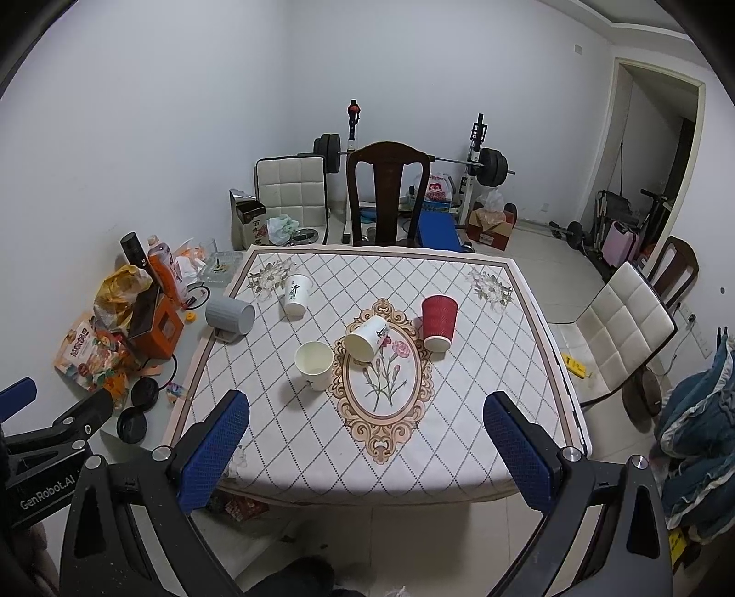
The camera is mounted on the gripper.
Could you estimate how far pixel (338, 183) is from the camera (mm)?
around 2281 mm
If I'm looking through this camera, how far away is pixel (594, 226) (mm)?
around 2196 mm
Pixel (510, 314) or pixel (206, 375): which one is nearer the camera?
pixel (206, 375)
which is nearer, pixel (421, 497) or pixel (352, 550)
pixel (421, 497)
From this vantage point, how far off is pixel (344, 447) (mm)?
around 463 mm
